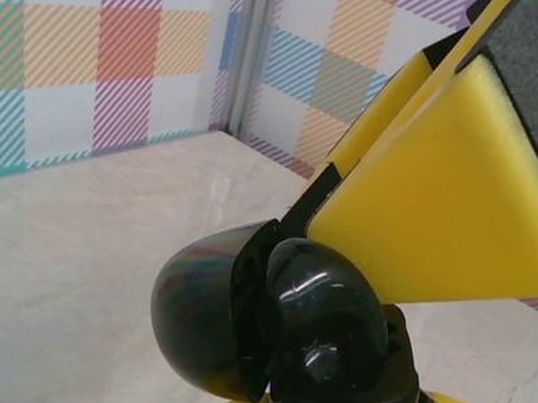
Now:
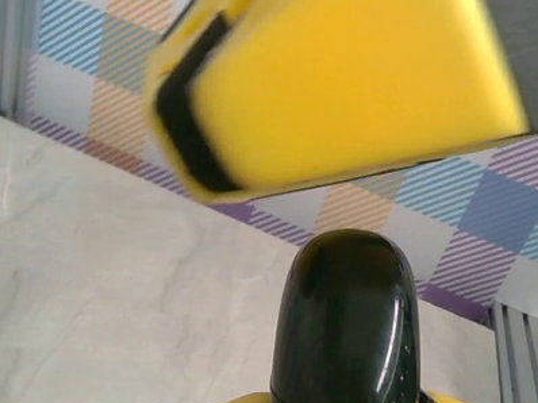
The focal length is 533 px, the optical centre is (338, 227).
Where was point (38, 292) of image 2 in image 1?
hidden
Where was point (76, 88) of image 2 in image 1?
[291, 114]
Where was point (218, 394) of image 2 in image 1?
out of view
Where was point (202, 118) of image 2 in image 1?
moved
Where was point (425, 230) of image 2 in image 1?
out of view
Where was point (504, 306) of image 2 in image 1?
out of view
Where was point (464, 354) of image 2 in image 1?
out of view
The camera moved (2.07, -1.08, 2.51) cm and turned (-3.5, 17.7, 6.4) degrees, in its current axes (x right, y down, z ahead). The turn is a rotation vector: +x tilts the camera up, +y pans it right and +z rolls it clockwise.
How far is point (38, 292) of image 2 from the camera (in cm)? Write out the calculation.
In image 1: hidden, so can't triangulate
Depth ≈ 44.5 cm
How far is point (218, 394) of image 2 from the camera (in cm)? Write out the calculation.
In image 1: out of view, so can't triangulate
Depth ≈ 41.9 cm
